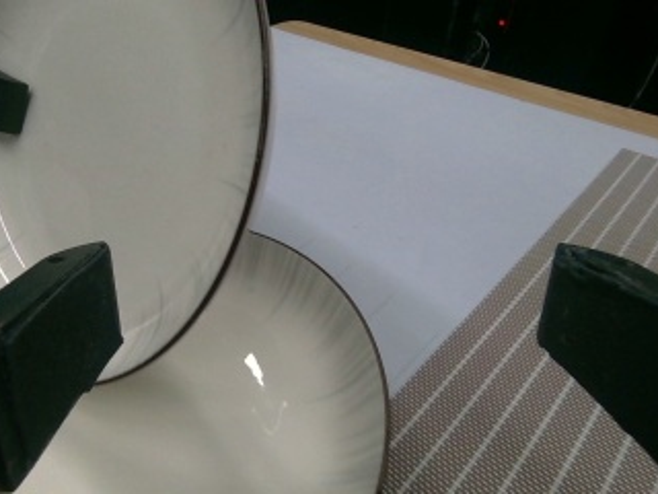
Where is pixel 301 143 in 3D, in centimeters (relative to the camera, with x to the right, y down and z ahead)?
(-2.3, -8.2, 35.2)

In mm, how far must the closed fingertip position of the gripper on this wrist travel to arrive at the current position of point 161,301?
63

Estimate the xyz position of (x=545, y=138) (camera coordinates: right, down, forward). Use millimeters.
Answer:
(168, -84, 363)

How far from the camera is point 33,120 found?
17.7 centimetres

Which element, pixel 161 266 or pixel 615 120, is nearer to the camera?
pixel 161 266

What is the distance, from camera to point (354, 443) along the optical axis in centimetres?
14.6

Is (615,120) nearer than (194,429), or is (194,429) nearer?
(194,429)

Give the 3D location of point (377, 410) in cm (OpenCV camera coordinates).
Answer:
(1.5, 5.3, 14.6)

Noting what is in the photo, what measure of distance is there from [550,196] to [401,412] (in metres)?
0.19

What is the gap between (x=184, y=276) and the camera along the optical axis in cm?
14.0

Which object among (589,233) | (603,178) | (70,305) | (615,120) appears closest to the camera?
(70,305)

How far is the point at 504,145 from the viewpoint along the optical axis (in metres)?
0.35

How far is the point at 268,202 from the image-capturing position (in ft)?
0.95

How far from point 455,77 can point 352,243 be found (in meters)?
0.30

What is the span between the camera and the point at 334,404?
16.5 centimetres

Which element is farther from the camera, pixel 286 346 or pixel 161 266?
pixel 286 346

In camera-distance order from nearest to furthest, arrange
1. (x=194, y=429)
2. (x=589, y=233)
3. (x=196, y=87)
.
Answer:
(x=196, y=87), (x=194, y=429), (x=589, y=233)

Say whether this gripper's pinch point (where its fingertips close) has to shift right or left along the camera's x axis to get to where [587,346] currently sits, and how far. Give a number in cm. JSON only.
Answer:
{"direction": "right", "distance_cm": 4.6}

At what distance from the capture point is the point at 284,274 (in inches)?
7.78

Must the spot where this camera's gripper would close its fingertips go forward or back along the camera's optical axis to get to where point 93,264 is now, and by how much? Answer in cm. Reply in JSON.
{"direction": "back", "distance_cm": 4.0}

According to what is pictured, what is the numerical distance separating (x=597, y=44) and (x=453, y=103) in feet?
4.41

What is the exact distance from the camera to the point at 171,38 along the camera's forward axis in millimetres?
144

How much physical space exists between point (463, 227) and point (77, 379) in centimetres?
24.5

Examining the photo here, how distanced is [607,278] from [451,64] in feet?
1.62

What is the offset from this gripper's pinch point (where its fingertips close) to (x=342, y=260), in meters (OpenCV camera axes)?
(0.008, 0.001, 0.141)

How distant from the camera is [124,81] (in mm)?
157

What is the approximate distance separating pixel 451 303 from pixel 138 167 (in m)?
0.16
